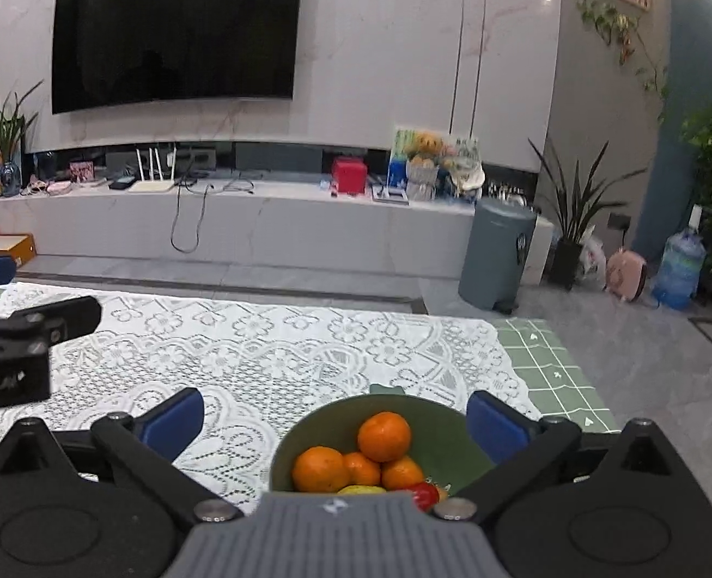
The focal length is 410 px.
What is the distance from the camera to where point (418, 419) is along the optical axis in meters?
0.36

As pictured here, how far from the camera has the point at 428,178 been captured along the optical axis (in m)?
1.71

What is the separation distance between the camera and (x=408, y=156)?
174.2 centimetres

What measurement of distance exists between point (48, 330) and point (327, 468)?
239mm

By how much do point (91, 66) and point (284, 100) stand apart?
3.128 feet

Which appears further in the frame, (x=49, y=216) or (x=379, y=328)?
(x=49, y=216)

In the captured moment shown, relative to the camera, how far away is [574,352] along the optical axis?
136.6cm

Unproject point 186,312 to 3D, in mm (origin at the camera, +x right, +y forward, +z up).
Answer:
(-263, 597, -35)

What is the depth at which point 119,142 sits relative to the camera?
1.66 m

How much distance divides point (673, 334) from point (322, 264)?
5.721ft

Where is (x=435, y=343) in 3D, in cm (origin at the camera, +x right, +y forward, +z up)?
(11.7, 59.1, -8.0)

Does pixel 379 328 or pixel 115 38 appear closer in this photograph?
pixel 379 328

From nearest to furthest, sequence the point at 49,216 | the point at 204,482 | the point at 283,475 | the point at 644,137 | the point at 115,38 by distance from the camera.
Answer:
the point at 283,475 → the point at 204,482 → the point at 115,38 → the point at 49,216 → the point at 644,137

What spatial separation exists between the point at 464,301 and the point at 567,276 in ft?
2.08

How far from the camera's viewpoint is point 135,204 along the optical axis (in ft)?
5.07

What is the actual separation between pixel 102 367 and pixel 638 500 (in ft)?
1.84

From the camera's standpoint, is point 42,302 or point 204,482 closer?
point 204,482

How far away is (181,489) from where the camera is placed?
0.06m

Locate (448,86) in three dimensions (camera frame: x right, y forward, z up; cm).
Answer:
(41.9, 163.8, 90.7)

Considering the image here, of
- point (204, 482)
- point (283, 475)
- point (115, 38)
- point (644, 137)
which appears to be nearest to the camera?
point (283, 475)

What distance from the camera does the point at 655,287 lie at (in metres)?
1.88

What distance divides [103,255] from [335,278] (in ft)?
3.58

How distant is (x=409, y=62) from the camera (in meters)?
1.58
